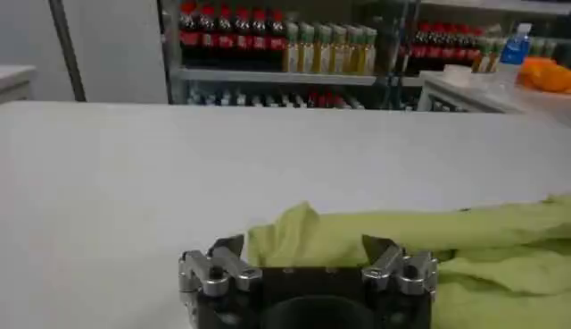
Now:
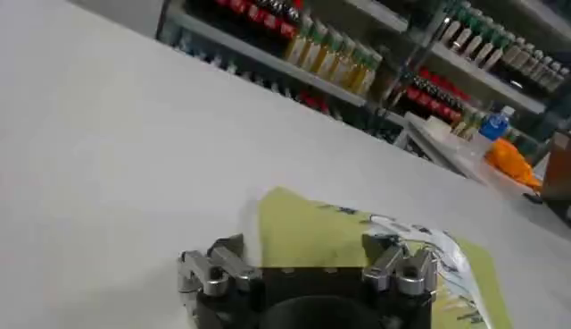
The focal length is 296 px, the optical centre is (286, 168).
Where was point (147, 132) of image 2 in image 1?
[182, 185]
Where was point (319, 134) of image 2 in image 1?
[332, 129]
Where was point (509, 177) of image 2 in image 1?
[556, 93]
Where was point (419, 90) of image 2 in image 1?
[425, 45]
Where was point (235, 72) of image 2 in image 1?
[245, 101]
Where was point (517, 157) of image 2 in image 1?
[558, 69]
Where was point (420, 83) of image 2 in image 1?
[424, 38]
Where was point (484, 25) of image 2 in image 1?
out of view
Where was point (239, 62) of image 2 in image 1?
[245, 90]
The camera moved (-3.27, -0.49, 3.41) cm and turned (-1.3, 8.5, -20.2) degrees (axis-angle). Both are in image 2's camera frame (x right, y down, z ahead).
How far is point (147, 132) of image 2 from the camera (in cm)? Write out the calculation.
Same point in image 1: (182, 185)
Lens distortion: small
Without the rotation = (182, 185) rotated by (1.3, -8.5, 20.2) degrees = (132, 132)
Shift in x = 132 − 147 = -15 px
Pixels from centre = 132 − 286 = -154 px
Depth = (focal length × move right − pixels from centre × move ahead) / shift = (296 × (-3.27) − (-154) × 3.41) / (-15) = (-967.92 − (-525.14)) / (-15) = -442.78 / (-15) = 29.5 cm
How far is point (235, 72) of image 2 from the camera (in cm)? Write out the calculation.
Same point in image 1: (245, 101)
Lens distortion: small
Without the rotation = (245, 101) rotated by (1.3, -8.5, 20.2) degrees = (228, 74)
Shift in x = 228 − 235 = -7 px, too small to triangulate
Depth ≈ 132.8 cm
